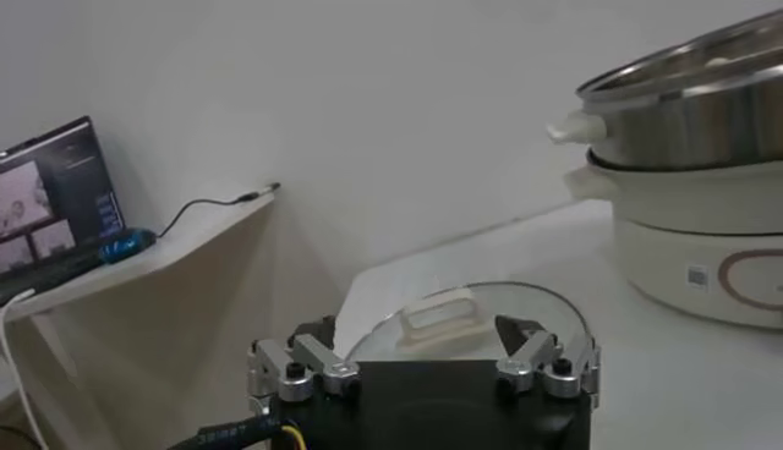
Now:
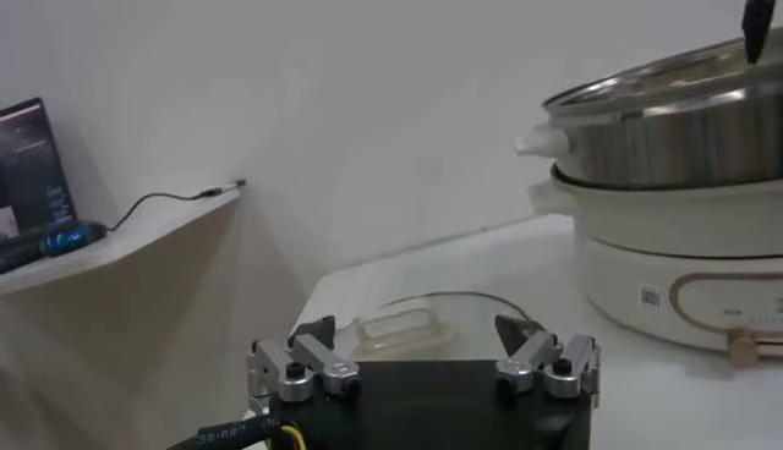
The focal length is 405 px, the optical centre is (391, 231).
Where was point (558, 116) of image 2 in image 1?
[593, 102]
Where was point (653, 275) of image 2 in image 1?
[701, 255]
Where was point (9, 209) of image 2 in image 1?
[65, 222]
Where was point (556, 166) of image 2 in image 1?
[591, 152]
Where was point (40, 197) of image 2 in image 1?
[92, 209]
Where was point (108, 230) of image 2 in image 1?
[156, 237]
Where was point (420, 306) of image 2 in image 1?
[462, 296]
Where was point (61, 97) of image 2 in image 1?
[106, 114]
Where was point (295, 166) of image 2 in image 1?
[327, 167]
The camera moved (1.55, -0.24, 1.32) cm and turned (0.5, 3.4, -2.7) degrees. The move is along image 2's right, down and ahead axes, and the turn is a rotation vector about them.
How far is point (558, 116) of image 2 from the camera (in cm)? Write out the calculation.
Same point in image 1: (593, 102)
Lens distortion: small
Corrected for the turn = (593, 102) rotated by (-0.5, -3.4, 2.7) degrees = (569, 118)
Disparity in x = 569 − 558 = 11 px
Pixels from centre = 569 − 391 = 178 px
Depth = (focal length × move right − pixels from centre × move ahead) / disparity = (405 × 1.55 − 178 × 1.32) / 11 = (627.75 − 234.96) / 11 = 392.79 / 11 = 35.7 cm
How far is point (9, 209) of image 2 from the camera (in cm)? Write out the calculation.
Same point in image 1: (65, 222)
Lens distortion: small
Corrected for the turn = (65, 222) rotated by (-0.5, -3.4, 2.7) degrees = (24, 208)
Disparity in x = 24 − 9 = 15 px
Pixels from centre = 24 − 391 = -367 px
Depth = (focal length × move right − pixels from centre × move ahead) / disparity = (405 × 1.55 − (-367) × 1.32) / 15 = (627.75 − (-484.44)) / 15 = 1112.19 / 15 = 74.1 cm
